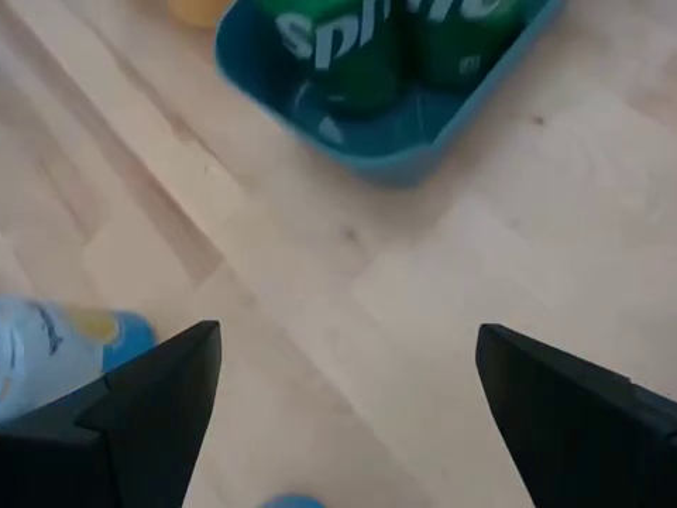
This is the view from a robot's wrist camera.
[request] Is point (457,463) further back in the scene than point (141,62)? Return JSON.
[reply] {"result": false}
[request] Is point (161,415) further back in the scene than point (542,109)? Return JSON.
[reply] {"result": false}
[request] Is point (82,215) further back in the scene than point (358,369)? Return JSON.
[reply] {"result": true}
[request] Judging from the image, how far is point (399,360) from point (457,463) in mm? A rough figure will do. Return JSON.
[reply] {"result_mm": 63}
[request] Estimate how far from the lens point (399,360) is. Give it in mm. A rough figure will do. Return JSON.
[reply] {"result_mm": 273}
